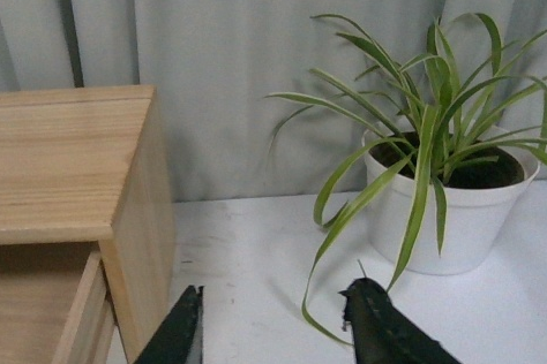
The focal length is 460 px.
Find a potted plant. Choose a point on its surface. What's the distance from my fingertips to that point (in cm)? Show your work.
Where the fingertips would meet: pixel (253, 291), depth: about 10.0 cm
Potted plant: pixel (441, 162), depth: about 49.4 cm
Forward = object depth - fingertip depth = 49.4 - 10.0 = 39.4 cm
Right of the fingertips: about 23.4 cm
Down from the fingertips: about -5.0 cm
Distance = sqrt(forward^2 + right^2 + down^2) = sqrt(39.4^2 + 23.4^2 + (-5.0)^2) = 46.1 cm
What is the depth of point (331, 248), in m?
0.571
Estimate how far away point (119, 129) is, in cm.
40.4
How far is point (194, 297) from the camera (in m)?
0.093
